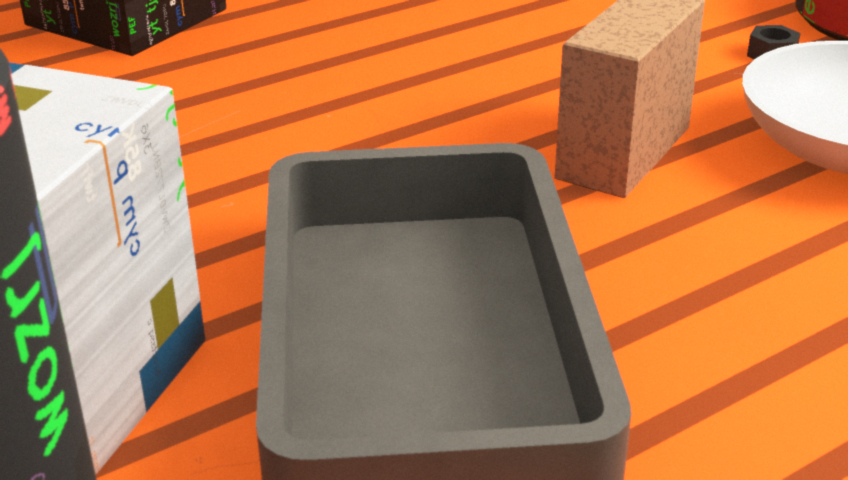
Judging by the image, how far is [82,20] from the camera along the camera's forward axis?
53.2cm

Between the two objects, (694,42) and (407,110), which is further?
(407,110)

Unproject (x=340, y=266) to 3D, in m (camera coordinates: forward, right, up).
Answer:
(0.382, -0.026, -0.008)

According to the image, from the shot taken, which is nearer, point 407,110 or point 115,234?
point 115,234

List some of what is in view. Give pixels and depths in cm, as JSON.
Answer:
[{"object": "tray", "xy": [431, 323], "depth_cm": 35.6}]

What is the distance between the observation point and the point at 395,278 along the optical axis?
0.376 m

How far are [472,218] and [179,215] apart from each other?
0.378 ft

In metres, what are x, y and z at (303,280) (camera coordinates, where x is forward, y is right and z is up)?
(0.375, -0.038, -0.013)

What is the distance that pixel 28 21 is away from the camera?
1.814 feet

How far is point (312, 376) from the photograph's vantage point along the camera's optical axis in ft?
1.102

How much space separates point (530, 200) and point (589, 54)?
56mm

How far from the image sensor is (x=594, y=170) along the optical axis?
1.384 ft

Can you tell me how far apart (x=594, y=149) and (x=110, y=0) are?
0.228 metres

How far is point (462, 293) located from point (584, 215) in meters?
0.066

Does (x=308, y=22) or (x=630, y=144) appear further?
(x=308, y=22)

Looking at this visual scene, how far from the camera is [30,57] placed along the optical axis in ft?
1.727

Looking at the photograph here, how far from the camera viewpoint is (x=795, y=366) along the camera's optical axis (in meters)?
0.343

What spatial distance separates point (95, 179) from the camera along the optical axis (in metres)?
0.283
